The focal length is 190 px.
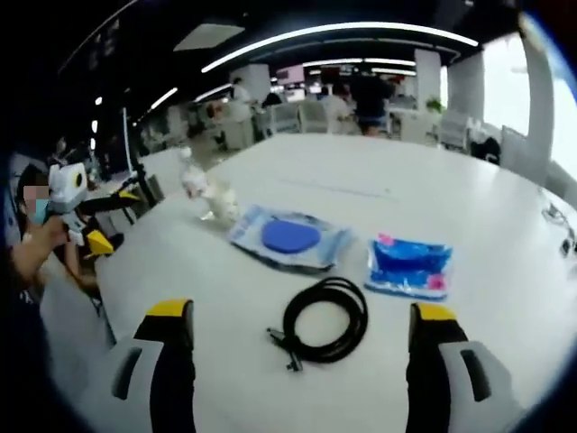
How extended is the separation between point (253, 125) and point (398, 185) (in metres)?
3.531

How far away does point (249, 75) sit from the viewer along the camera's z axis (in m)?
4.039

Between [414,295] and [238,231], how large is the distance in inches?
12.63

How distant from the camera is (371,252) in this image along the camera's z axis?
0.256 m

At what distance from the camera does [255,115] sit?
126.06 inches

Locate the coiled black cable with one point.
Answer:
[326,319]

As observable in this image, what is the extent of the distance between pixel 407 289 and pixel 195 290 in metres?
0.328

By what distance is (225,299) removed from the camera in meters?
0.254

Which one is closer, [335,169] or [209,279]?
[209,279]

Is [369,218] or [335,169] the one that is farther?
[335,169]

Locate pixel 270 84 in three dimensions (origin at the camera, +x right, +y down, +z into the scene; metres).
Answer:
(-0.774, -3.829, 4.380)

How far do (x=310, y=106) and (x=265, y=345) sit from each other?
291.2 centimetres

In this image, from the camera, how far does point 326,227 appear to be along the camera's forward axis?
13.75 inches

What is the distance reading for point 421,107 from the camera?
365.8cm

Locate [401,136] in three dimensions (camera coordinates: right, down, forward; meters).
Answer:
(1.600, -1.289, 2.441)

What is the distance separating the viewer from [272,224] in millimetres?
363

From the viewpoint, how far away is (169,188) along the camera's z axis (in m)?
1.730

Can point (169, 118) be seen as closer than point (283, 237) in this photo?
No
